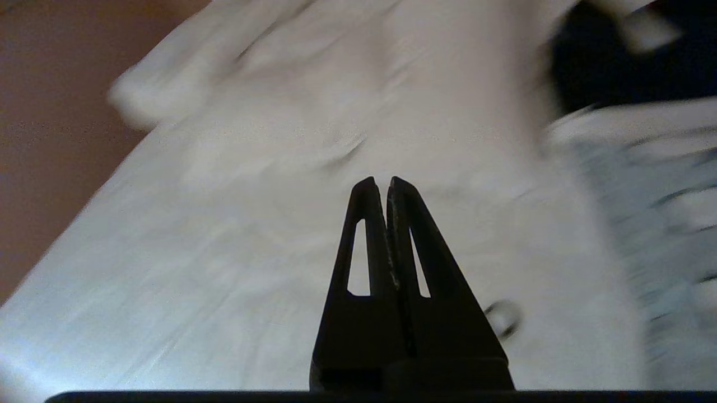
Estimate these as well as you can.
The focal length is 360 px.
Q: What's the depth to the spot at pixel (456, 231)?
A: 767 mm.
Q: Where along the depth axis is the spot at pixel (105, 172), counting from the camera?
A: 2022 mm.
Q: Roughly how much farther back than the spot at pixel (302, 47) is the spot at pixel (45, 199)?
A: 488 mm.
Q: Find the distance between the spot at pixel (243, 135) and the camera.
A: 1068 mm.
